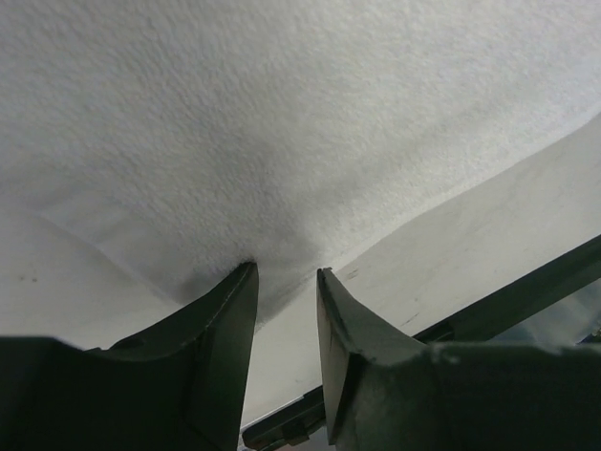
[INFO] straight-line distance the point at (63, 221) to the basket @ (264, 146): not visible
